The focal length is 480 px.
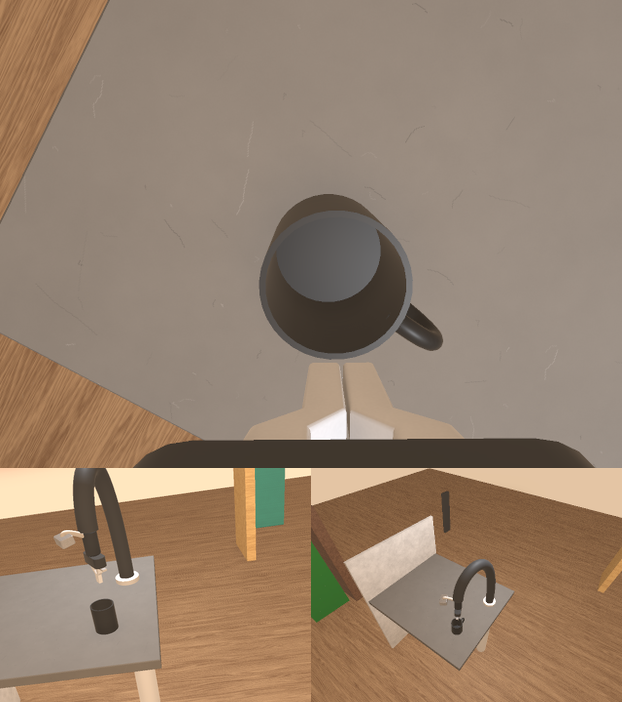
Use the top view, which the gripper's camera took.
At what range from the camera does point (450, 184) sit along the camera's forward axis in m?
0.30

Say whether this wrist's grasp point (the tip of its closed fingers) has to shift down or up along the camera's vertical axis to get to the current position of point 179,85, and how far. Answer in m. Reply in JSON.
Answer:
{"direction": "up", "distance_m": 0.134}

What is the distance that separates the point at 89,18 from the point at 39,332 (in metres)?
0.85

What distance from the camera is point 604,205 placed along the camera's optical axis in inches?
11.75

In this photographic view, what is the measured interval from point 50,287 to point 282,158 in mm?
170

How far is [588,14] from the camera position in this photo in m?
0.28

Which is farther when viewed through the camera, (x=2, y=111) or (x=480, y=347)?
(x=2, y=111)

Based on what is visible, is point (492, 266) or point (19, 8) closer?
point (492, 266)

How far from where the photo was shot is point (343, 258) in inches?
11.76

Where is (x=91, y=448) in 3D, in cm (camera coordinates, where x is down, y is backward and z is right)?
(49.6, -111.0, -50.9)

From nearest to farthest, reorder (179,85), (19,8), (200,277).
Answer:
1. (179,85)
2. (200,277)
3. (19,8)

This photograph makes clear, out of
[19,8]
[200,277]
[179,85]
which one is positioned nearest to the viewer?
[179,85]

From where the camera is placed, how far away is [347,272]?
30.0 centimetres

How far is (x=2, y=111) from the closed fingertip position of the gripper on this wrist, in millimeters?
1091

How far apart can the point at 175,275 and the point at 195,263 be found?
0.048 feet

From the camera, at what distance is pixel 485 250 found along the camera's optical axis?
0.993 feet

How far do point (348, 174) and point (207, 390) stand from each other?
170mm

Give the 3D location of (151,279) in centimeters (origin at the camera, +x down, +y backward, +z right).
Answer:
(2.9, -30.4, -10.2)

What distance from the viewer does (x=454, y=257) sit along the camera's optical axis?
30.3cm

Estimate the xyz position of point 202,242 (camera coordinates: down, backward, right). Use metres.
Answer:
(0.005, -0.300, -0.069)

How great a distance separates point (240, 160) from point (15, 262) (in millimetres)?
156

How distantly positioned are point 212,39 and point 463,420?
0.29 m

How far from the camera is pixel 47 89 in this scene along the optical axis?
97.4 cm

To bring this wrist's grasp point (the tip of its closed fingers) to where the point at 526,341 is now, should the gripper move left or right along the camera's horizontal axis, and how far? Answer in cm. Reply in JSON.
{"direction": "right", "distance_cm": 13.2}

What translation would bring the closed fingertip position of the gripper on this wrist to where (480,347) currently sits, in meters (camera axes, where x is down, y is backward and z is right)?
(0.029, -0.165, 0.102)

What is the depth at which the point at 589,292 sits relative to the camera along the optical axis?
30.8 cm

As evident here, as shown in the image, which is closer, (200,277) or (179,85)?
(179,85)
